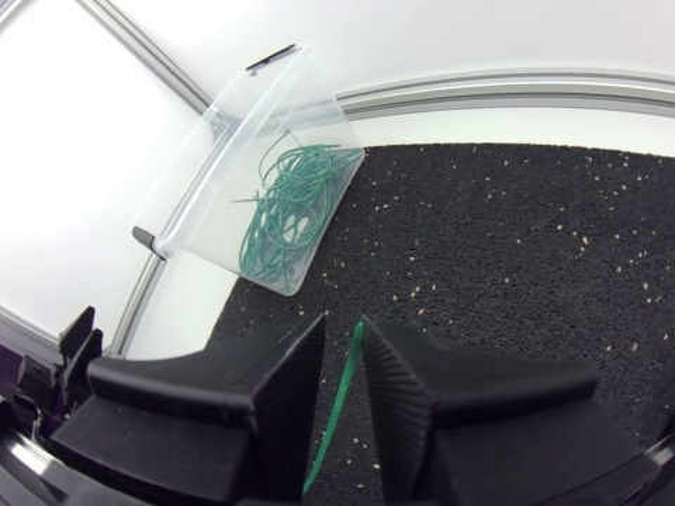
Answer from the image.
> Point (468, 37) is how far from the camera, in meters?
0.320m
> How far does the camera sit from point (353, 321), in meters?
0.319m
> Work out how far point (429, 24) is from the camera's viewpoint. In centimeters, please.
32.9cm
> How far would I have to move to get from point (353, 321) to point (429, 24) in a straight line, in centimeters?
38.3cm
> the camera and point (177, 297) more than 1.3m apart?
No
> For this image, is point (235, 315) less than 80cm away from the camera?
Yes
